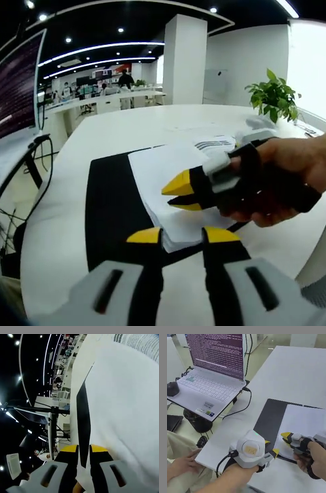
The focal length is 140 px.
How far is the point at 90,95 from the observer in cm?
453.9

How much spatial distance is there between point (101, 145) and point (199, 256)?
0.441 meters

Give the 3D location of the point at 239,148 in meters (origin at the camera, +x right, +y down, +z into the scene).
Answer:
(0.093, -0.018, 0.157)

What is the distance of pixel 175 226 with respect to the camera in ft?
0.646

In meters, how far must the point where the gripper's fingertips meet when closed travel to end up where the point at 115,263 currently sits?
0.072

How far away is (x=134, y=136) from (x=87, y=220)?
1.206ft

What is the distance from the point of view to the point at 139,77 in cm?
603.0

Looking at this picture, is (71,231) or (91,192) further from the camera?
(91,192)

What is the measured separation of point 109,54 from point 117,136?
21.773 ft

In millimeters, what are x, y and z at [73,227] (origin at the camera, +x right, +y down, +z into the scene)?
(-159, 109, 194)

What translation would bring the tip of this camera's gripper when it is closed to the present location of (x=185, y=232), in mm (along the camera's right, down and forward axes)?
(11, 42, 72)

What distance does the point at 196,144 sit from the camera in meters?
0.413

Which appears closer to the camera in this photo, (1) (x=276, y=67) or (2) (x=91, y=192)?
(2) (x=91, y=192)

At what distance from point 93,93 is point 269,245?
5.608 metres

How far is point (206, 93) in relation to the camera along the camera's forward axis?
346.8 cm

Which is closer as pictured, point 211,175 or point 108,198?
point 211,175

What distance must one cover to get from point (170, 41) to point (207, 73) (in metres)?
1.398

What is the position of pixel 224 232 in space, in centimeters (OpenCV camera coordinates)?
(4.4, 5.2, 9.0)

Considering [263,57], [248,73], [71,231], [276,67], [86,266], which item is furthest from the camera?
[248,73]

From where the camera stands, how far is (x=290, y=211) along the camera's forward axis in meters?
0.107

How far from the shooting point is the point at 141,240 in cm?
8.8

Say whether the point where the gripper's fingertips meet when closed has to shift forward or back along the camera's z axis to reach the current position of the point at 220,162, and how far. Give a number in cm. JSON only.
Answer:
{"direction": "forward", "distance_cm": 4.0}

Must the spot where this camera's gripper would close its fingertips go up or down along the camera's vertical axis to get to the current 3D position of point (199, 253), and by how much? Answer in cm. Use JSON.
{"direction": "down", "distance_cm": 6.2}

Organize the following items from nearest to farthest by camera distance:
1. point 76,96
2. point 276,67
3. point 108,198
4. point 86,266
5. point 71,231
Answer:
point 86,266, point 71,231, point 108,198, point 276,67, point 76,96

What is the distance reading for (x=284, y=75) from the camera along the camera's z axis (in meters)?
1.418

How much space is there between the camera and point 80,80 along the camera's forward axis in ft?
13.560

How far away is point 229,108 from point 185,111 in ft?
1.548
